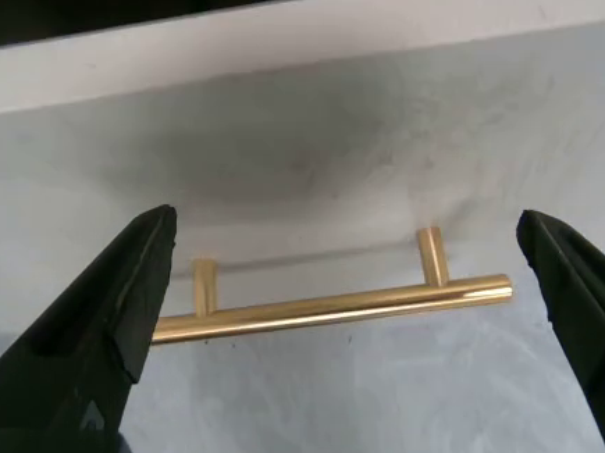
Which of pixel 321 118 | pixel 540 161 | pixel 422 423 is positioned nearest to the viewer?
pixel 321 118

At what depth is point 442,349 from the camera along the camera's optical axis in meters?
0.583

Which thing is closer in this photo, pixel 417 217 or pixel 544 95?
pixel 544 95

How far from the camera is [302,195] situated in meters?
0.189

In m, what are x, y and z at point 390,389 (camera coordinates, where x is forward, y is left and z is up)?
(0.573, -0.111, -0.208)

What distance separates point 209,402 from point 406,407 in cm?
25.9

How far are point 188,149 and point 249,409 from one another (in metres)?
0.521

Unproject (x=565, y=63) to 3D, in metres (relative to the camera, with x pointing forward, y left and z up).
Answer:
(0.133, -0.078, 0.048)

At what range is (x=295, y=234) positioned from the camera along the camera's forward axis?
229 mm

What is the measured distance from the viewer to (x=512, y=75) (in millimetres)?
136

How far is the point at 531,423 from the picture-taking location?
53.7 centimetres

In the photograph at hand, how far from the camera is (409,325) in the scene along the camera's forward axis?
60.1cm

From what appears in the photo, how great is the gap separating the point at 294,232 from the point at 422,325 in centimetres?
42.5

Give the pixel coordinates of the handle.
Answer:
[333, 307]

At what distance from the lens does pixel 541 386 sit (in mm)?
551

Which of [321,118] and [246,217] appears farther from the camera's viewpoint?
[246,217]

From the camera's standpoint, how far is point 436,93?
0.138 metres

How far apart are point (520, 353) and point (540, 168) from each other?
45.7 centimetres
